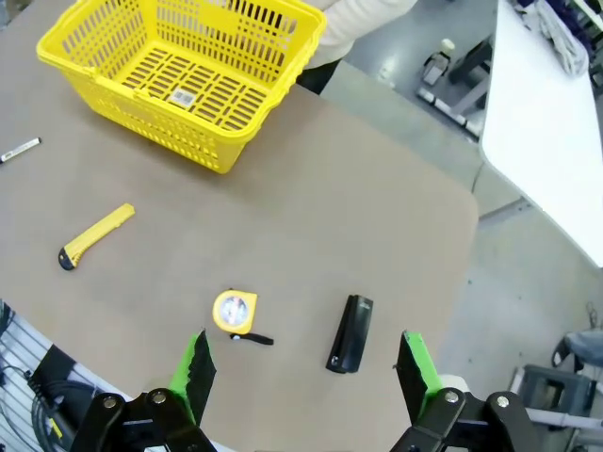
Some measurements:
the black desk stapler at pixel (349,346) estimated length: 115 mm
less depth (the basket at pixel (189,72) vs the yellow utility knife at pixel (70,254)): the yellow utility knife
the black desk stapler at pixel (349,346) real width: 43 mm
